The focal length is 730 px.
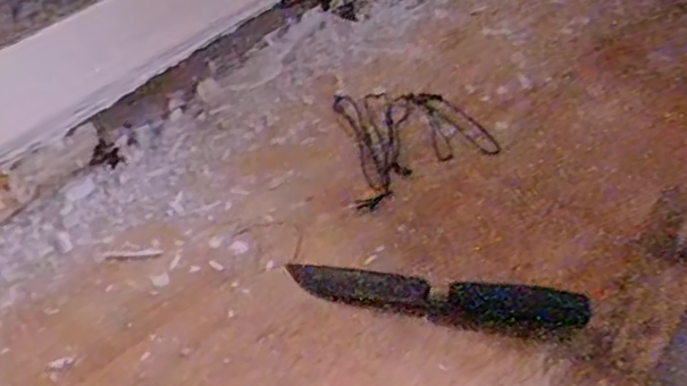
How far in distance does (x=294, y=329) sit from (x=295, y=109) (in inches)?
9.95

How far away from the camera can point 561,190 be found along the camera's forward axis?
2.160 ft

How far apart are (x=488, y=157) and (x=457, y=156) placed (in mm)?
31

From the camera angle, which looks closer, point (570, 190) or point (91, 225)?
point (91, 225)

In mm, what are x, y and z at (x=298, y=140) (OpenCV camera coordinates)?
(-41, -48, 670)

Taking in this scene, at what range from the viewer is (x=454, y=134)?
0.666 metres

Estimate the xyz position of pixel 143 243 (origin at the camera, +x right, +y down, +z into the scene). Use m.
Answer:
(-0.154, 0.039, 0.566)

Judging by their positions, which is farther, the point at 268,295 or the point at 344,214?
the point at 344,214

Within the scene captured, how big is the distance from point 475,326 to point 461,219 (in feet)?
0.428

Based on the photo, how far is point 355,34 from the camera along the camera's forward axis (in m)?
0.802

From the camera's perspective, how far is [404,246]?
0.590 m

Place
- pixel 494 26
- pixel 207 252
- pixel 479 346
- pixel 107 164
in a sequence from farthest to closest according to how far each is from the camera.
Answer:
pixel 494 26
pixel 107 164
pixel 207 252
pixel 479 346

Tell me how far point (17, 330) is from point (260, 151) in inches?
9.94

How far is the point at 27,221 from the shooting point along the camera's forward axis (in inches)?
22.58

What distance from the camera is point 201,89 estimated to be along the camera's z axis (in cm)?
70.1

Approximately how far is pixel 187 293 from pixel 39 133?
184mm

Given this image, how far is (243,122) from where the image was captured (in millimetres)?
686

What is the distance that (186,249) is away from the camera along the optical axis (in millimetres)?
566

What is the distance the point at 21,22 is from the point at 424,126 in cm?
191.0

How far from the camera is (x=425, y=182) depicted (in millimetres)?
634

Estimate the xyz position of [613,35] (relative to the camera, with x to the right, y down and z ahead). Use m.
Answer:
(0.311, -0.181, 0.848)

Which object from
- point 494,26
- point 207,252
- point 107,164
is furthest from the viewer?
point 494,26

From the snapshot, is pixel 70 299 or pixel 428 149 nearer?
pixel 70 299
